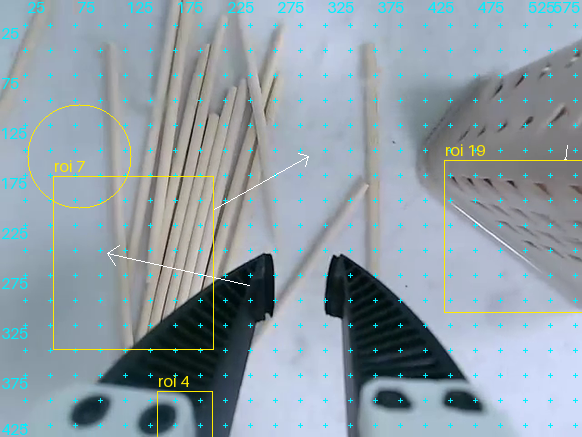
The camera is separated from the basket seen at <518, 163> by 13.9cm.
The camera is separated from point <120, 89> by 20.9cm.
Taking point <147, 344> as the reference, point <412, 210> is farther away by 13.1cm.
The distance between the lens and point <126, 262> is 21.6cm.
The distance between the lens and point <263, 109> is 21.3cm.
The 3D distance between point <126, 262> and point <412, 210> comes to 15.5cm.
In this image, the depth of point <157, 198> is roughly 21.3cm.
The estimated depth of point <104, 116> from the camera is 20.9cm.
